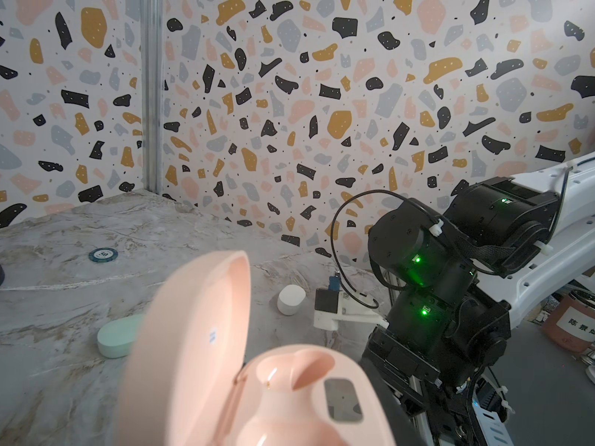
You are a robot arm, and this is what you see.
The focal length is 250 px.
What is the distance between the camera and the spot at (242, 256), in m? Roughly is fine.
0.09 m
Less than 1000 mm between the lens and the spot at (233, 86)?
Yes
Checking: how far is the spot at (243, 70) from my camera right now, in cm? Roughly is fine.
63 cm
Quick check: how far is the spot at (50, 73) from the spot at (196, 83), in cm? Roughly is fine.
28 cm
